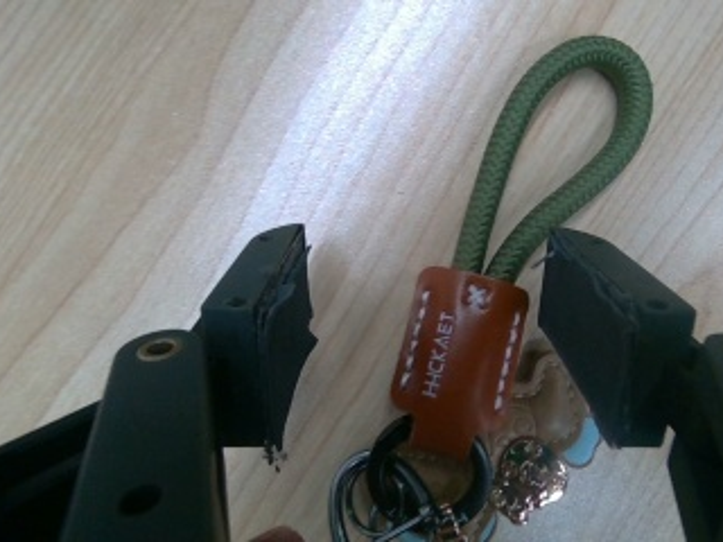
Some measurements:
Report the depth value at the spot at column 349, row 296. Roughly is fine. Maybe 12 centimeters.
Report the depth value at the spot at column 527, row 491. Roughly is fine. Maybe 11 centimeters.
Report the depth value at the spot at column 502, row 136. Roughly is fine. Maybe 11 centimeters.
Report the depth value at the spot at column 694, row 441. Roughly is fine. Maybe 7 centimeters.
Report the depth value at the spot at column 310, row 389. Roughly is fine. Maybe 12 centimeters.
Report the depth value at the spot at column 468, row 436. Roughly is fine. Maybe 10 centimeters.
